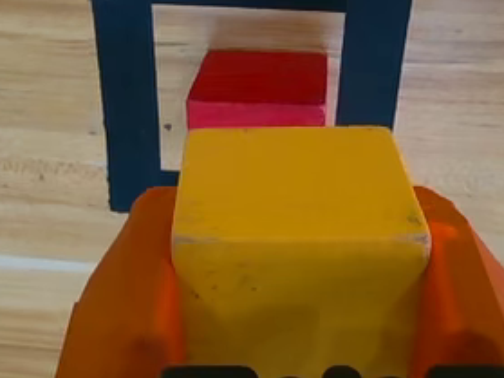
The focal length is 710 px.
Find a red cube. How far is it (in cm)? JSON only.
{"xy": [244, 89], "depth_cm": 20.6}
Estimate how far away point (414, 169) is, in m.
0.250
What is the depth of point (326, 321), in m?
0.123
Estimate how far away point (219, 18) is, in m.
0.228
